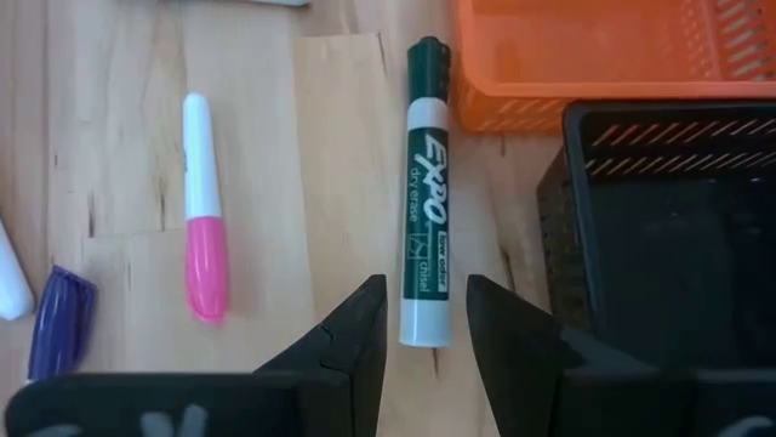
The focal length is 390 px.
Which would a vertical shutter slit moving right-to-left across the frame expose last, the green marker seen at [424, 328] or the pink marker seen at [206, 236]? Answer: The pink marker
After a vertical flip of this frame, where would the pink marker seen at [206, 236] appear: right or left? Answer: Left
